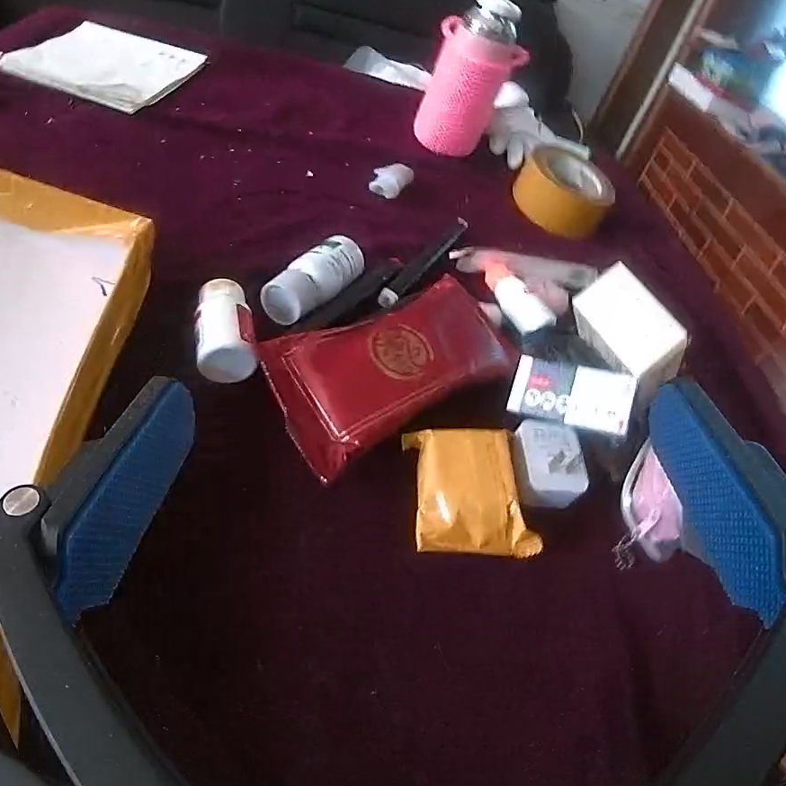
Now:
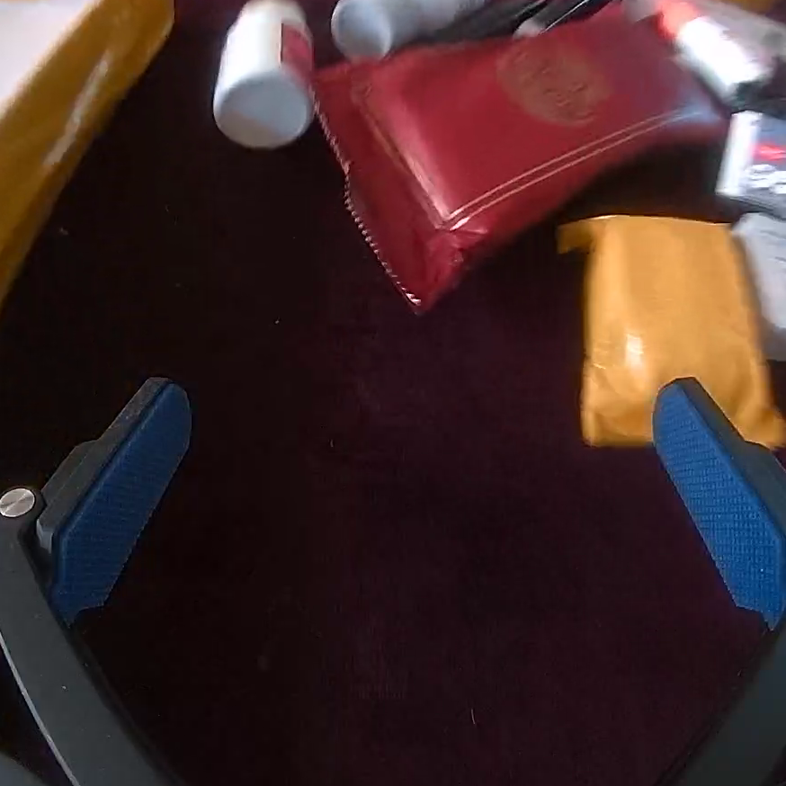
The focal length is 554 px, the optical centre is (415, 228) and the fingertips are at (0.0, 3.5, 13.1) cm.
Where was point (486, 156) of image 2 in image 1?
[359, 399]
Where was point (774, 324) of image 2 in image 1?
[534, 487]
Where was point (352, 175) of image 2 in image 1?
[286, 410]
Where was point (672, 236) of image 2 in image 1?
[469, 439]
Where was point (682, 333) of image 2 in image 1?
[472, 494]
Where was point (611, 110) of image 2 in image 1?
[434, 367]
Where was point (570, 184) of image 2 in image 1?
[408, 414]
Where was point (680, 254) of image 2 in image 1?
[473, 450]
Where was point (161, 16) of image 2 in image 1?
[145, 274]
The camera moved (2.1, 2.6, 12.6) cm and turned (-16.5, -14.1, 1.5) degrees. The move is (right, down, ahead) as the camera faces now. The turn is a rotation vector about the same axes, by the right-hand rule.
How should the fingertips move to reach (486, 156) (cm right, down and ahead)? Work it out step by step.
In image 1: (359, 399)
Lens distortion: too large to triangulate
Estimated depth ~ 15.0 cm
Right of the camera = (x - centre x) * depth / focal length = (486 - 415) * 15.0 / 554 = 1.9 cm
Down from the camera = (y - centre y) * depth / focal length = (156 - 228) * 15.0 / 554 = -1.9 cm
From the fingertips = (right, down, depth) - fingertips = (1.9, -1.9, 15.0) - (0.0, 3.5, 13.1) = (1.9, -5.4, 1.9) cm
If I closed now, would that point be between the fingertips? no
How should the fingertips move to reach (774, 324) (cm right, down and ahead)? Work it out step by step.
In image 1: (534, 487)
Lens distortion: too large to triangulate
Estimated depth ~ 14.3 cm
Right of the camera ~ 11.1 cm
Down from the camera ~ 3.0 cm
From the fingertips = (right, down, depth) - fingertips = (11.1, 3.0, 14.3) - (0.0, 3.5, 13.1) = (11.1, -0.5, 1.2) cm
If I closed now, would that point be between the fingertips? no
